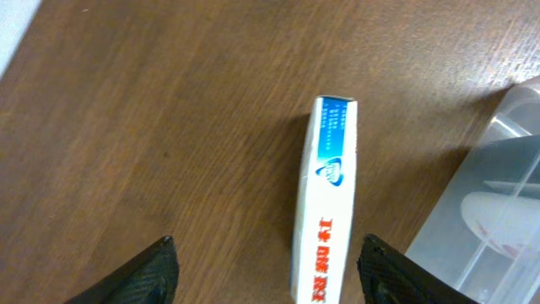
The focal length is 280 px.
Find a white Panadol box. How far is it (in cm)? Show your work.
Location: (325, 203)
Edge pixels: (298, 198), (353, 204)
Size in the image = √((353 − 298)² + (204 − 198)²) = 55 px
True size ≈ 3.2 cm
Distance from the camera = focal length × true size ÷ size in the image = 280 × 3.2 ÷ 55 = 16.3 cm
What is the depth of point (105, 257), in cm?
22.6
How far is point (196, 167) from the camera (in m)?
0.22
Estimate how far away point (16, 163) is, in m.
0.24
